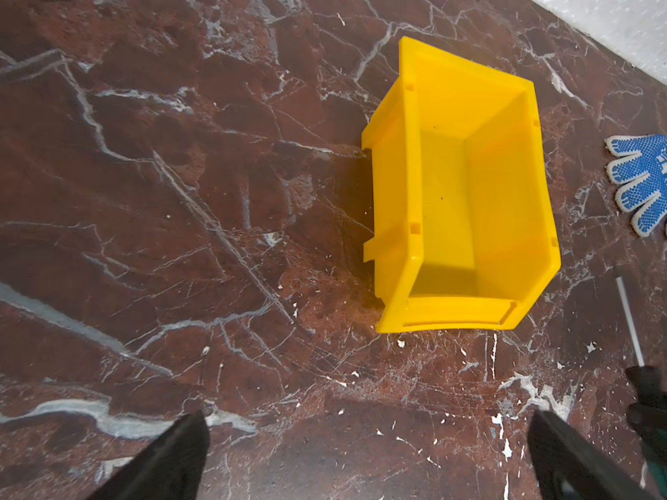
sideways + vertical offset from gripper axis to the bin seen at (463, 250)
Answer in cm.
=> 8.7 cm right, then 5.3 cm down
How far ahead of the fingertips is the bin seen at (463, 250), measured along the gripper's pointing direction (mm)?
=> 203 mm
